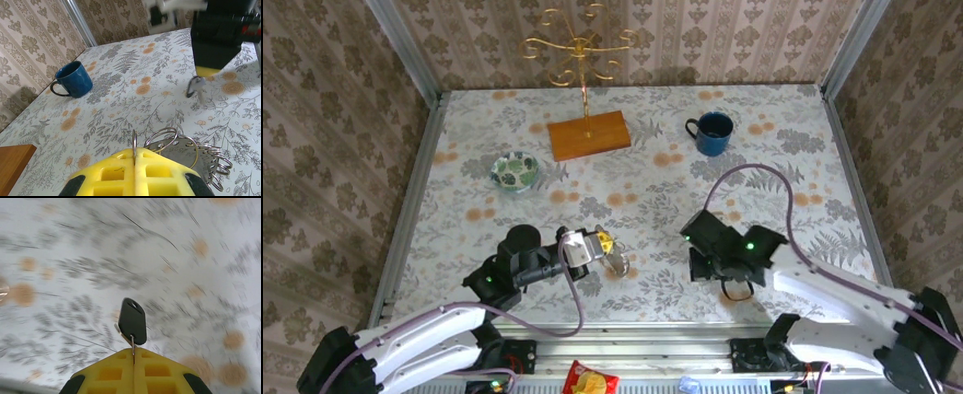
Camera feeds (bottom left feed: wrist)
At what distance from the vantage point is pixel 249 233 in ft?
0.531

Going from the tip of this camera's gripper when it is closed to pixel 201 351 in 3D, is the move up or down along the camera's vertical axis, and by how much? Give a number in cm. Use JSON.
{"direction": "down", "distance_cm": 2.6}

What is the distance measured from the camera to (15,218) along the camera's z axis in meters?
0.190

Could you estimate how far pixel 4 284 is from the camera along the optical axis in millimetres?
198

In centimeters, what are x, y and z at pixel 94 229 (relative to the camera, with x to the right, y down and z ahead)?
(-4.2, -7.5, 18.0)

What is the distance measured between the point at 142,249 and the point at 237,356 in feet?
0.514

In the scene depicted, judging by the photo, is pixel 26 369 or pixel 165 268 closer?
pixel 165 268

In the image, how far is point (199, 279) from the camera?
0.171m

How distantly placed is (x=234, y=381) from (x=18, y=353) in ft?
0.856

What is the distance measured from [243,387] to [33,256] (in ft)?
0.929

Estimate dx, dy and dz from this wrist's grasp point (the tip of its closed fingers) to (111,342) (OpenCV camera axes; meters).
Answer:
(-0.025, 0.019, 0.093)

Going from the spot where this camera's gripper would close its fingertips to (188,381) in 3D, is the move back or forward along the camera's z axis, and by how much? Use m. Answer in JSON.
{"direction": "back", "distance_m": 0.035}

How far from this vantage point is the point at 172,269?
17.3cm

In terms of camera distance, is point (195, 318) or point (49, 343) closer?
point (195, 318)

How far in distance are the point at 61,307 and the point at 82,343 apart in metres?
0.049

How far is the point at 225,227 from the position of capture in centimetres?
16.4

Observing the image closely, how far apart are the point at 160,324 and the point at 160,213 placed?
0.122 metres

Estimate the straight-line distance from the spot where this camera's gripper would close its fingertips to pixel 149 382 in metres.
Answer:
0.035

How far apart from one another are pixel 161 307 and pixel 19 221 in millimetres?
198

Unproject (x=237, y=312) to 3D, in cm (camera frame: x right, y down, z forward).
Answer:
(11.3, 1.8, 16.8)

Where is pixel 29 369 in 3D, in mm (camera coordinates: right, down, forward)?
(-131, 94, 201)

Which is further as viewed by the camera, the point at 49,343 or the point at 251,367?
the point at 49,343

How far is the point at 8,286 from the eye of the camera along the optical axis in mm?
197

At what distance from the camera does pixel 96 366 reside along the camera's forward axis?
7.0 centimetres

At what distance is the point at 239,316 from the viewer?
168mm
